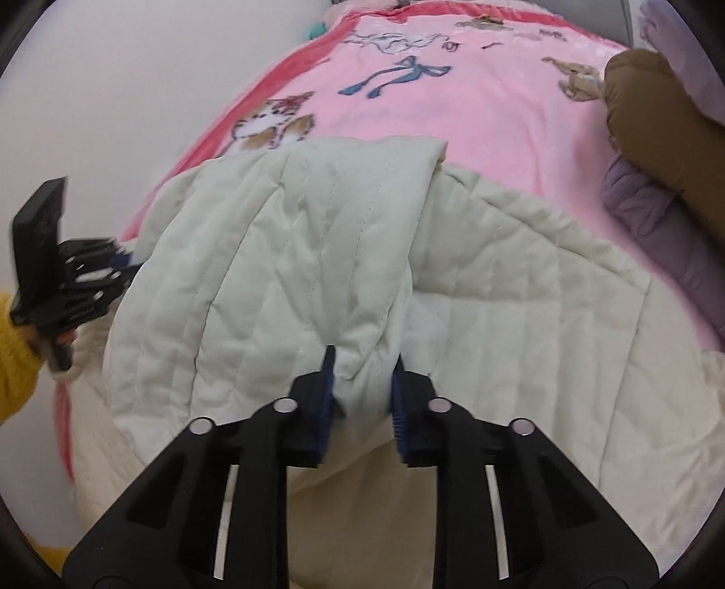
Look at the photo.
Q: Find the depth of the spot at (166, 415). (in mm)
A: Roughly 126 mm.
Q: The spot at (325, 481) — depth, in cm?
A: Roughly 12.4 cm.
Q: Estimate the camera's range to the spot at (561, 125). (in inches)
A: Roughly 8.4 in.
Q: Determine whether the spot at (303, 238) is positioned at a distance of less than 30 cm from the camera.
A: Yes.
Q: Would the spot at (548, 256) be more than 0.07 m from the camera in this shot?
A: Yes.
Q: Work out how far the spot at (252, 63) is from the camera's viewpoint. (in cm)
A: Roughly 72.1 cm.
